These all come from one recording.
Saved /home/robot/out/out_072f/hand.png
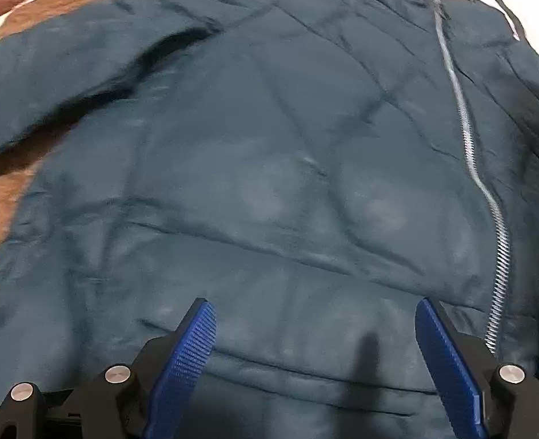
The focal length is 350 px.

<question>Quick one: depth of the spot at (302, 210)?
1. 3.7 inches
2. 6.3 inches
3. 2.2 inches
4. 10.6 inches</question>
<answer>2.</answer>
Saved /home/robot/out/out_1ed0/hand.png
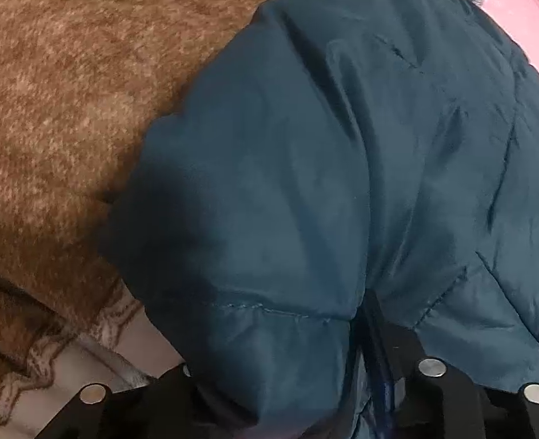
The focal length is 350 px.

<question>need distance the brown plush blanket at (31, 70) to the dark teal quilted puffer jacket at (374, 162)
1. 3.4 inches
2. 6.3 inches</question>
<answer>2.</answer>
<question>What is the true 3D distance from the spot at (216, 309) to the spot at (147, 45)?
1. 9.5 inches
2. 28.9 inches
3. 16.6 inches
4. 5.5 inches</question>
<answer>4.</answer>
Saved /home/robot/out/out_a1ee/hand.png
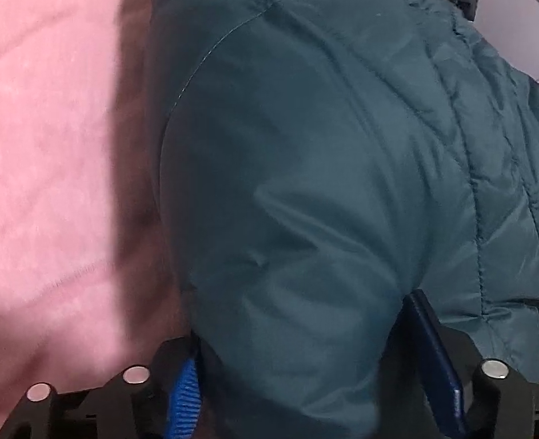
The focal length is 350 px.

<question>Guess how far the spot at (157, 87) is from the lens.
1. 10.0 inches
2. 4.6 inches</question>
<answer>2.</answer>
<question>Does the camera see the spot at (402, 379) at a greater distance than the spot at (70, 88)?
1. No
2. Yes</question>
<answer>1.</answer>
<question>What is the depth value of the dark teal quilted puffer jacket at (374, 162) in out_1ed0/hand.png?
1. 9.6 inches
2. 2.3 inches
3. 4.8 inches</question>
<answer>3.</answer>
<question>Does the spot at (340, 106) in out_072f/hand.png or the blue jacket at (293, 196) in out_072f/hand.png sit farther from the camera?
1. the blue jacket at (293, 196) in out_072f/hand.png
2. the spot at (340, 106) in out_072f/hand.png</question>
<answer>2.</answer>
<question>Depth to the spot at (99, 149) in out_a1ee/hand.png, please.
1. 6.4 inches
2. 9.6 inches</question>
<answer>1.</answer>
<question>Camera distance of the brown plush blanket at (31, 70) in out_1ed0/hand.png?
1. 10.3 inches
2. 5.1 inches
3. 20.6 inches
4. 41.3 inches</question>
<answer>2.</answer>
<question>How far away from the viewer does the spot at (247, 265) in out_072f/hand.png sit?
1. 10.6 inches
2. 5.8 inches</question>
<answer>2.</answer>
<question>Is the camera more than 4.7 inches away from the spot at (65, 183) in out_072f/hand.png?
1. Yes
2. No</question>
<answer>1.</answer>
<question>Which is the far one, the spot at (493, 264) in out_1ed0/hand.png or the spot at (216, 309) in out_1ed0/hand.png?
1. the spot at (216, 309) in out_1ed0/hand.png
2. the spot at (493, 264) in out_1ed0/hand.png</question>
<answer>2.</answer>
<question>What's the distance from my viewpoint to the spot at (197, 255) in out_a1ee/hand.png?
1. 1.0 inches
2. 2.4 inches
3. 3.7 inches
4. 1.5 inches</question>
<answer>3.</answer>
